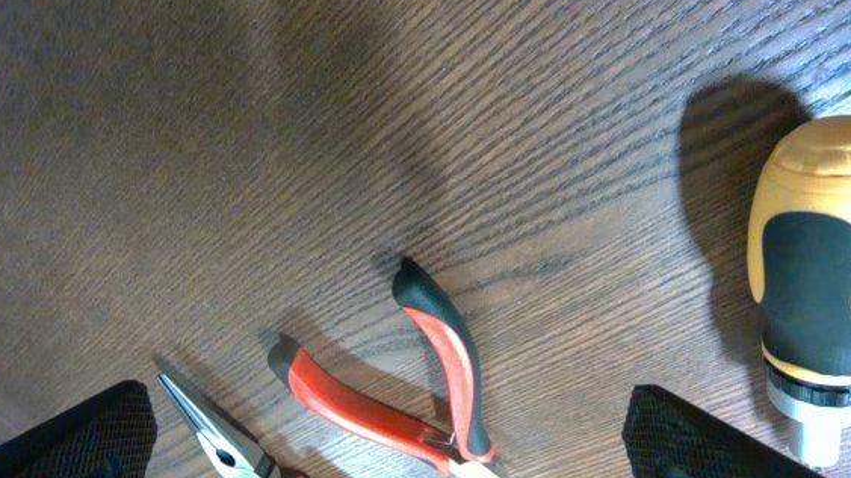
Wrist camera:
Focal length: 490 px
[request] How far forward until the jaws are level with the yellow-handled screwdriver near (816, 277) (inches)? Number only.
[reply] 1.0
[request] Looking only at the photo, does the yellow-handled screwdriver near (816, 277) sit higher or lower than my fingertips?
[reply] higher
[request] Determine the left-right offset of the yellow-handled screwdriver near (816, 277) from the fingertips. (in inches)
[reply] right: 3.8
